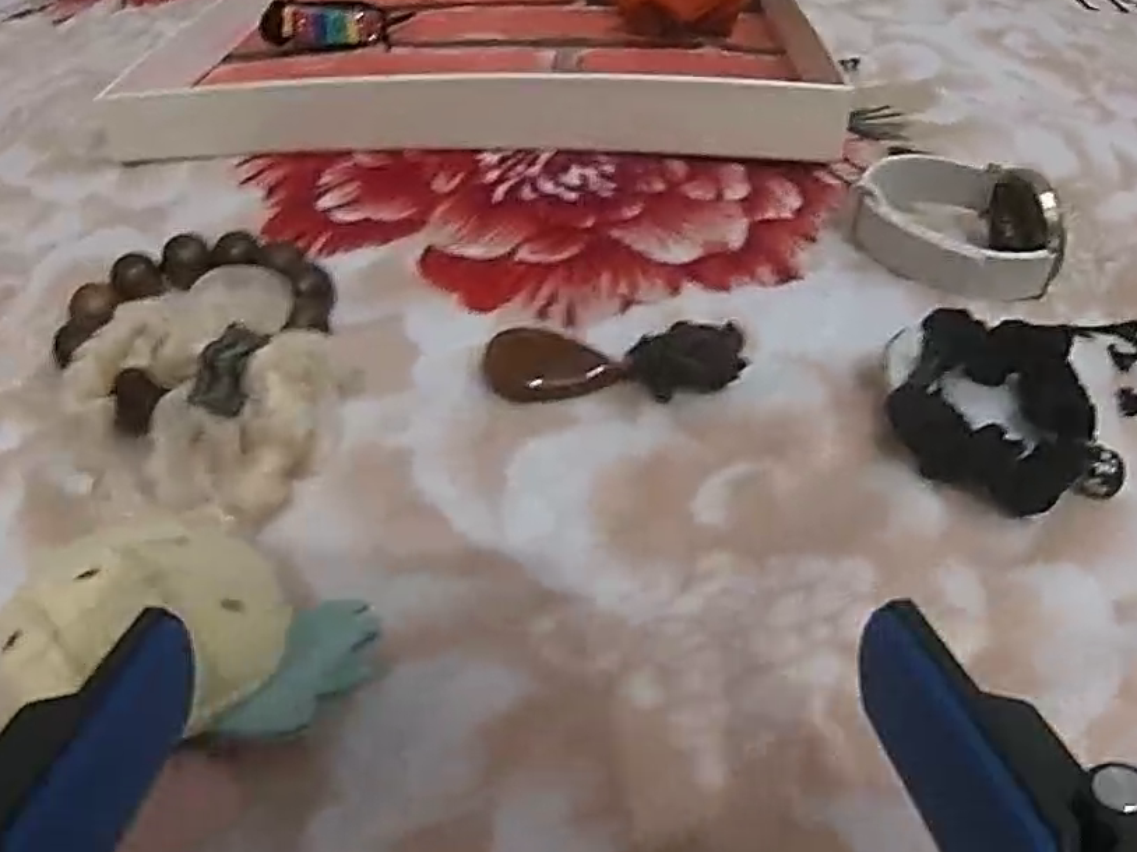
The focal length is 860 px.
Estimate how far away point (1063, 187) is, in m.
0.32
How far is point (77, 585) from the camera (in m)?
0.14
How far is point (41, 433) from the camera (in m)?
0.23
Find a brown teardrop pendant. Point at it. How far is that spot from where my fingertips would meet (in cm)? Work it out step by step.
Where the fingertips would meet: at (529, 599), depth ~ 12.9 cm
Brown teardrop pendant: at (523, 362), depth ~ 24.1 cm
Forward = object depth - fingertip depth = 24.1 - 12.9 = 11.2 cm
Right of the fingertips ~ -0.1 cm
Down from the fingertips ~ -3.6 cm
Distance = sqrt(forward**2 + right**2 + down**2) = sqrt(11.2**2 + (-0.1)**2 + (-3.6)**2) = 11.8 cm
